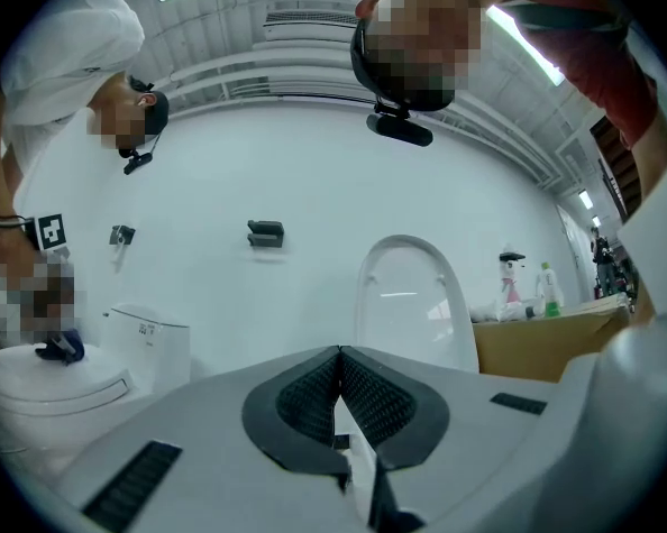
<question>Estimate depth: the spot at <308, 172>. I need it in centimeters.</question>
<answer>108.0</answer>
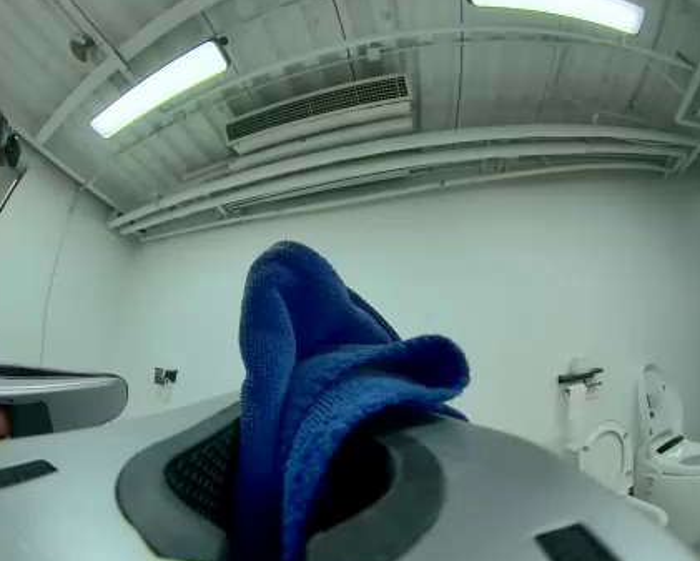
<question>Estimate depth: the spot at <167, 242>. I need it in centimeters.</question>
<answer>254.7</answer>
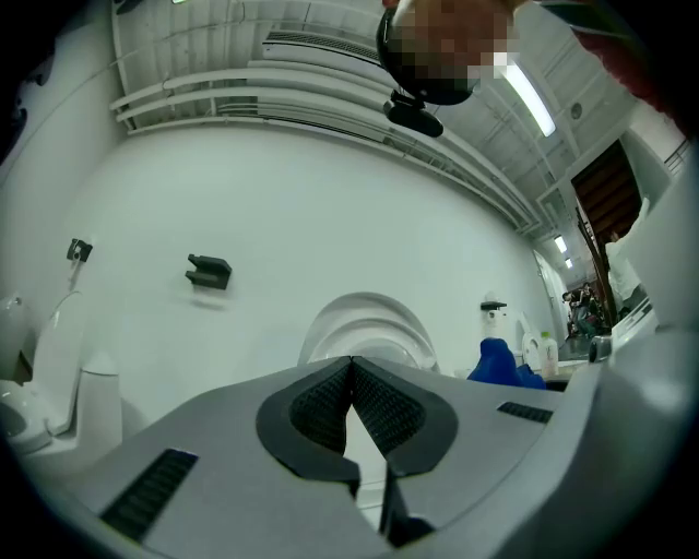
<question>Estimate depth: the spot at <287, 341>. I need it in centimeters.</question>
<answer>63.5</answer>
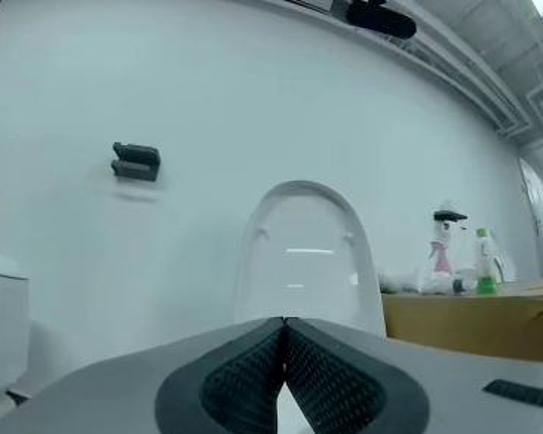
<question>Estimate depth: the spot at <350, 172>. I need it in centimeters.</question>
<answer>117.7</answer>
